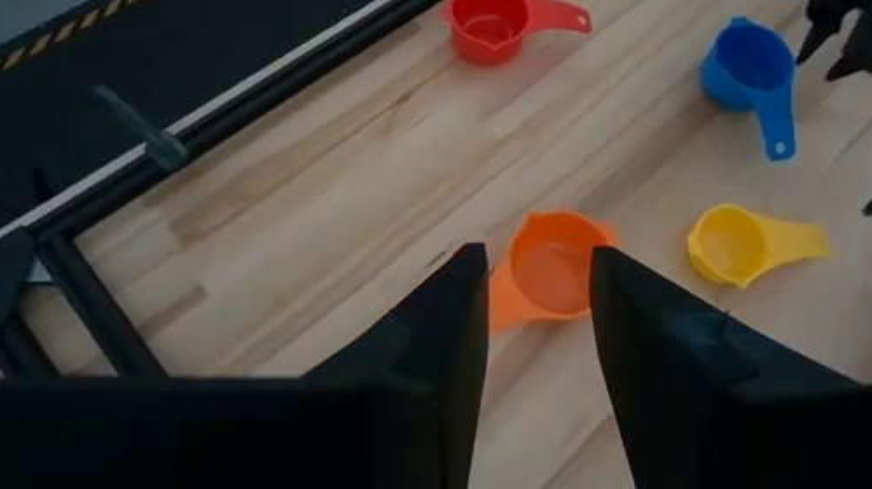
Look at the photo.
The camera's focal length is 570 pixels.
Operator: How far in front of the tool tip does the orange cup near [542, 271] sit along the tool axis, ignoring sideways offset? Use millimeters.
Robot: 323 millimeters
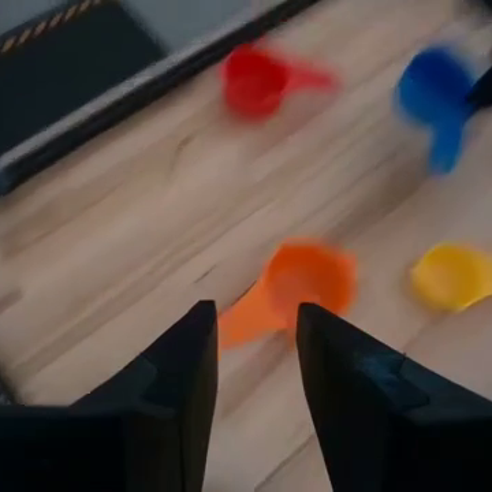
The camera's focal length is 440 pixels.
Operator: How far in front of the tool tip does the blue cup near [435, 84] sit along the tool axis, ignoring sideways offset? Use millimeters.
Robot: 368 millimeters
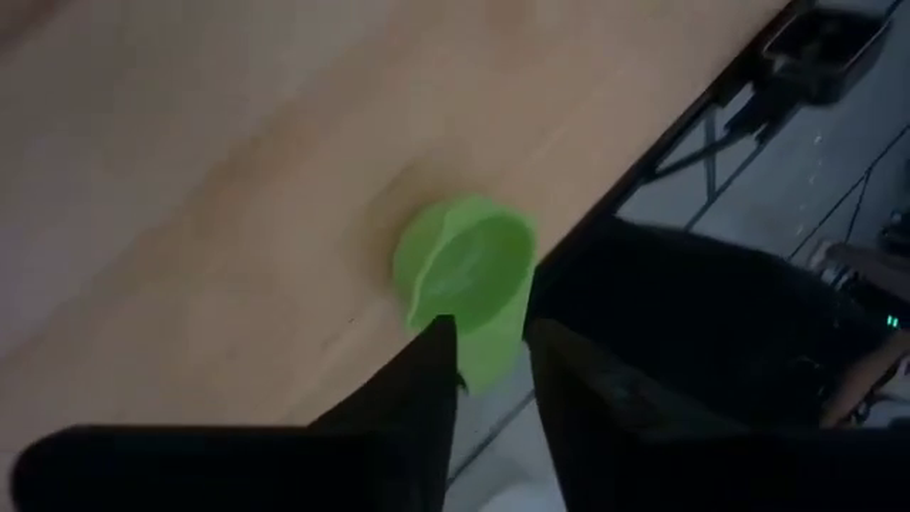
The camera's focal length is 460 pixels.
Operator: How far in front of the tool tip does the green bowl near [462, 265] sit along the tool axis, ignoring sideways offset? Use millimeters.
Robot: 108 millimeters
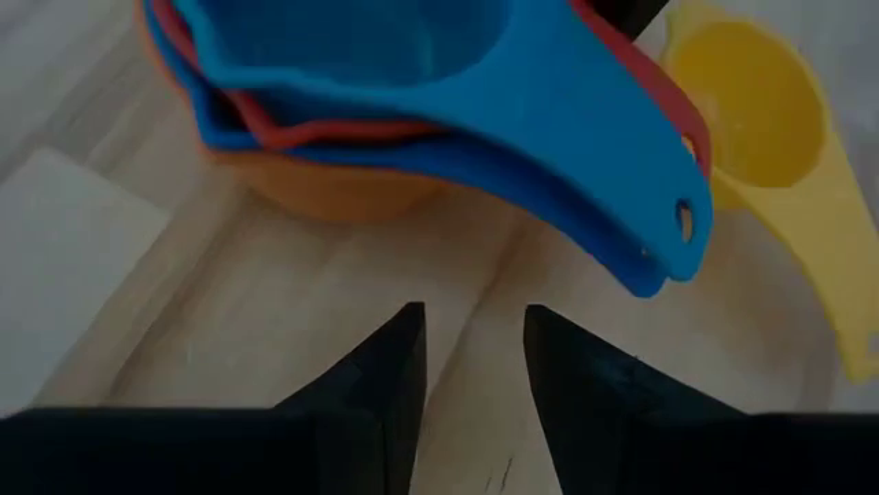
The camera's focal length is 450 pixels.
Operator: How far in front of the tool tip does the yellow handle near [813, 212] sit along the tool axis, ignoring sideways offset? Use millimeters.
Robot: 43 millimeters
